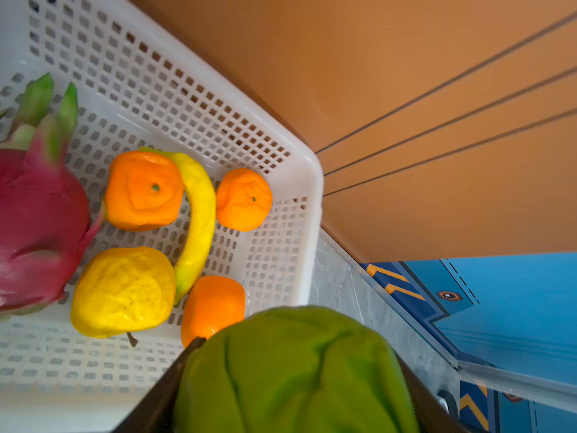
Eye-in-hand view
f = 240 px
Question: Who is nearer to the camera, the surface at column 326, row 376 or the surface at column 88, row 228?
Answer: Pretty sure it's the surface at column 326, row 376.

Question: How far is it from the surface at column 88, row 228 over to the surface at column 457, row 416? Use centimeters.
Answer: It comes to 24.6 centimetres.

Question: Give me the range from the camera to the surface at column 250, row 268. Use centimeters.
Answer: The depth is 31.5 centimetres.

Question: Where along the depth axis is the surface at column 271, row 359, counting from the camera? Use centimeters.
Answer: It's roughly 6.7 centimetres from the lens.

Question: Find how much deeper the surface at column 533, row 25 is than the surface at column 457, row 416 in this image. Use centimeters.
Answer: About 10.8 centimetres further away.

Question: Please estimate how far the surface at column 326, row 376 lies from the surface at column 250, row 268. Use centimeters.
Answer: About 25.8 centimetres apart.

